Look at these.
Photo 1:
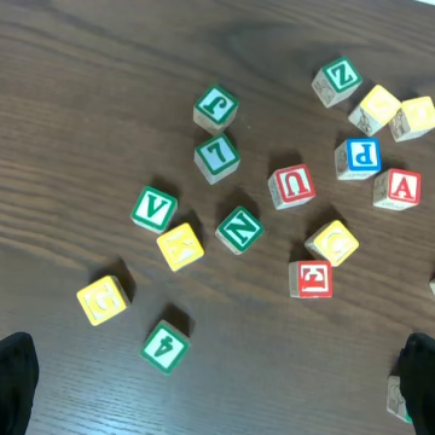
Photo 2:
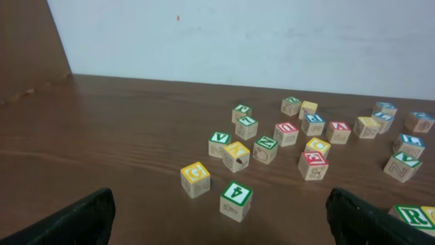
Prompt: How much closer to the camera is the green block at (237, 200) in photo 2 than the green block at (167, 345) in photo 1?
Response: 53 mm.

